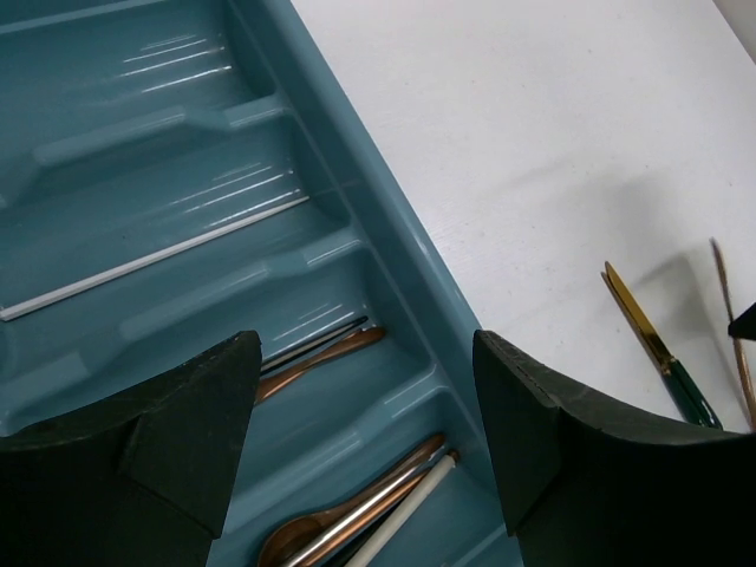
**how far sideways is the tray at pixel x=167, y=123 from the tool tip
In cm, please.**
left by 13.5 centimetres

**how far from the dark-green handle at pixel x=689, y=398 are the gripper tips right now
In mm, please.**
435 millimetres

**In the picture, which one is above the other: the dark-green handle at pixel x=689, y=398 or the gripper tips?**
the gripper tips

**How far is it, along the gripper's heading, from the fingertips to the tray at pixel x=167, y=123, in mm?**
195 millimetres

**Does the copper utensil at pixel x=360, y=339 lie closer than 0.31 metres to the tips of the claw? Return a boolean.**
true

